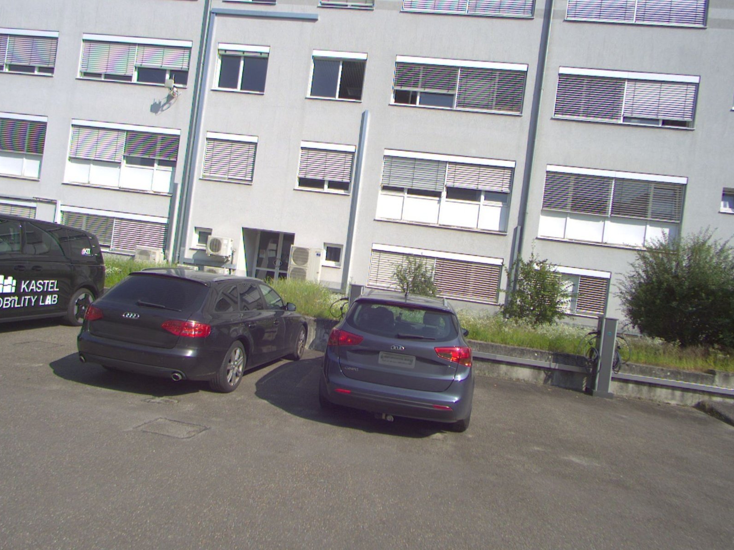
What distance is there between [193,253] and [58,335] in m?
8.31

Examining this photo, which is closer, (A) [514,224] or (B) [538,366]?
(B) [538,366]

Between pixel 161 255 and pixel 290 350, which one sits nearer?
pixel 290 350

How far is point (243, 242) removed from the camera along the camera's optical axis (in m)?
15.8

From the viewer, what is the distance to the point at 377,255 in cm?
1521

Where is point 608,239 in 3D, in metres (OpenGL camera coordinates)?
(7.64, 1.09, -14.72)

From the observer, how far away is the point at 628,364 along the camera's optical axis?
9.15m

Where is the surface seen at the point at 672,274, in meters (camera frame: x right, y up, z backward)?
(6.95, 0.00, -10.64)

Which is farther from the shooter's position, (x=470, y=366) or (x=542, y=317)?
(x=542, y=317)

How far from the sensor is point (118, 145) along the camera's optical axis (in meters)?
16.1

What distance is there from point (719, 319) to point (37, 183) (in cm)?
2100

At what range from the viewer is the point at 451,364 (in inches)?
181

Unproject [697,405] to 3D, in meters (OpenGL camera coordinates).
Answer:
(6.40, -2.45, -9.00)

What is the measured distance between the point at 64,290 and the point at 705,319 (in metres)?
12.9

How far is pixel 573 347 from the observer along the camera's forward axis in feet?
31.7

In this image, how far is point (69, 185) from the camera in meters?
16.2

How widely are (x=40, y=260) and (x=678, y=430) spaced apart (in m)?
10.6

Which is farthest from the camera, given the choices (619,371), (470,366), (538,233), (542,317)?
(538,233)

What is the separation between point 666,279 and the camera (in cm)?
1049

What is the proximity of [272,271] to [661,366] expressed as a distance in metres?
12.5

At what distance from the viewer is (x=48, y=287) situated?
7649 mm

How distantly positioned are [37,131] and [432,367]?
2281cm

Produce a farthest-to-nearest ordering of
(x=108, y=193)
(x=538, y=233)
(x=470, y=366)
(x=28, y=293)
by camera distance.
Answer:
(x=108, y=193) > (x=538, y=233) > (x=28, y=293) > (x=470, y=366)
